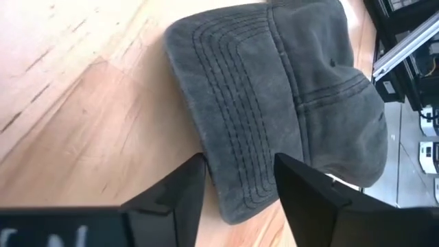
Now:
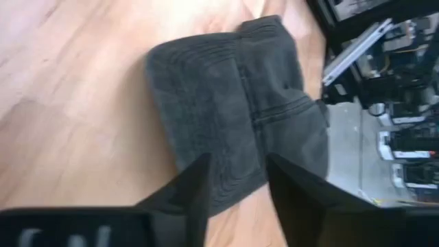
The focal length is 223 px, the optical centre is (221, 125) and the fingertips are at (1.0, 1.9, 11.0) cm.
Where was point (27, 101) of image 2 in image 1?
[101, 60]
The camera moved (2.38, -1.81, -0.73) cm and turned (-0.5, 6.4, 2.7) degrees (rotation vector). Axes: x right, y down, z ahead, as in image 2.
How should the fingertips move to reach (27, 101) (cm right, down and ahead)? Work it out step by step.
Same point in image 1: (101, 60)
Lens distortion: small
With the camera's turn undone = (101, 60) rotated by (0.5, -6.4, -2.7) degrees = (63, 60)
Parallax in y = 60 - 101 = -41 px
Pixels from centre = 60 - 125 = -65 px
Depth = (focal length * move down - pixels from centre * move ahead) / parallax = (223 * (-1.81) - (-65) * (-0.73)) / (-41) = (-403.63 - 47.45) / (-41) = -451.08 / (-41) = 11.0 cm
Right of the camera = (x - centre x) * depth / focal length = (27 - 221) * 11.0 / 223 = -9.6 cm
Down from the camera = (y - centre y) * depth / focal length = (101 - 125) * 11.0 / 223 = -1.2 cm
From the fingertips = (right, down, depth) - fingertips = (-9.6, -1.2, 11.0) - (1.0, 1.9, 11.0) = (-10.6, -3.1, 0.0) cm
If I closed now, would that point be between the fingertips? no
